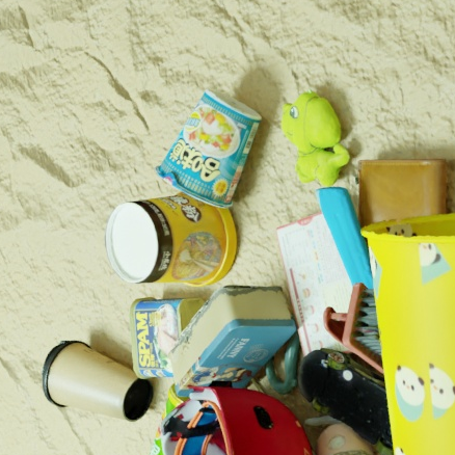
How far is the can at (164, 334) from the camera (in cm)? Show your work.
Opposite edges: (166, 298), (166, 378)
Physical size parallel to the image plane ~ 9.9 cm
Size in the image = 378 - 298 = 80 px
Focal length ~ 950 px
Distance = focal length * physical size / size in the image = 950 * 9.9 / 80 = 117.6 cm
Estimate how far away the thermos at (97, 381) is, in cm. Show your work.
Opposite edges: (42, 368), (153, 391)
Physical size parallel to the image plane ~ 14.9 cm
Size in the image = sqrt((153 - 42)**2 + (391 - 368)**2) = 113 px
Distance = focal length * physical size / size in the image = 950 * 14.9 / 113 = 125.3 cm
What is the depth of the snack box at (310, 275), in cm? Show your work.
Opposite edges: (310, 215), (341, 350)
Physical size parallel to the image plane ~ 15.0 cm
Size in the image = sqrt((341 - 310)**2 + (350 - 215)**2) = 139 px
Distance = focal length * physical size / size in the image = 950 * 15.0 / 139 = 102.5 cm
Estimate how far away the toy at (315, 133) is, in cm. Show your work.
Opposite edges: (300, 94), (332, 185)
Physical size parallel to the image plane ~ 10.5 cm
Size in the image = sqrt((332 - 300)**2 + (185 - 94)**2) = 96 px
Distance = focal length * physical size / size in the image = 950 * 10.5 / 96 = 103.9 cm
